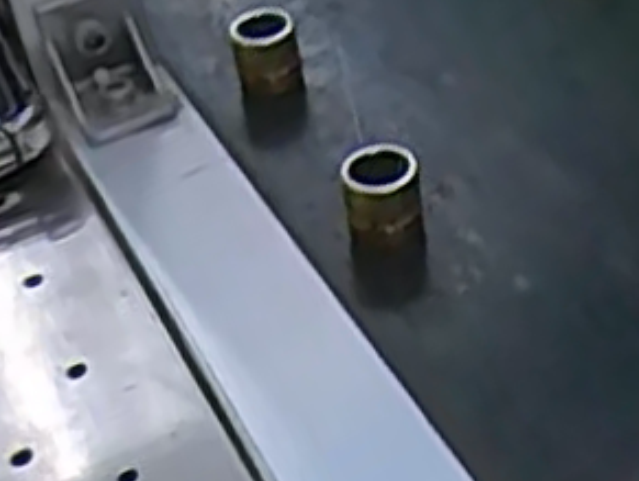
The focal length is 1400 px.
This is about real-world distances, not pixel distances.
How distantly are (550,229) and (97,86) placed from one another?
154 millimetres

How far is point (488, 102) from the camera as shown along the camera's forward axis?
1.403 feet

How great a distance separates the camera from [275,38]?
43.6cm

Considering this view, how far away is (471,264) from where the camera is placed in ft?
1.213

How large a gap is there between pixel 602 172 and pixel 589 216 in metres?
0.018

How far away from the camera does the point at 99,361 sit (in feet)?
1.181

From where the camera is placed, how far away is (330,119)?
429 mm

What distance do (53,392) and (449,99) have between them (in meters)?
0.156

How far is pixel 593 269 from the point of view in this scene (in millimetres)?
362

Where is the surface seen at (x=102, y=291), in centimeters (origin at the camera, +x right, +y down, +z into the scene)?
(-5.8, 1.3, 38.1)

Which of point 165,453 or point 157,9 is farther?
point 157,9

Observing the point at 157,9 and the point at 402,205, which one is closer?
the point at 402,205

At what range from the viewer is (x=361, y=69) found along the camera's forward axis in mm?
447

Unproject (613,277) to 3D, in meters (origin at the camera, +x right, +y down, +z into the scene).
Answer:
(0.076, 0.010, 0.360)

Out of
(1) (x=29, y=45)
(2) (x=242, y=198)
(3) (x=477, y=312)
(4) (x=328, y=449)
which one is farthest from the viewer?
(1) (x=29, y=45)

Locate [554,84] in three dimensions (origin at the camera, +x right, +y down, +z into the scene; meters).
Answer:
(0.071, -0.047, 0.422)

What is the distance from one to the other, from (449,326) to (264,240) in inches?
2.33

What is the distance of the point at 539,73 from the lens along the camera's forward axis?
42.9 cm

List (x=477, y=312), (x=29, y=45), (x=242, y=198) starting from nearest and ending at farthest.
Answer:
(x=477, y=312) < (x=242, y=198) < (x=29, y=45)

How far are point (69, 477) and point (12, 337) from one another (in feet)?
0.171

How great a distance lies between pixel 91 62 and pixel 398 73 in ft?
0.317

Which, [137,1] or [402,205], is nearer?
[402,205]

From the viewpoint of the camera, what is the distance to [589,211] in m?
0.378
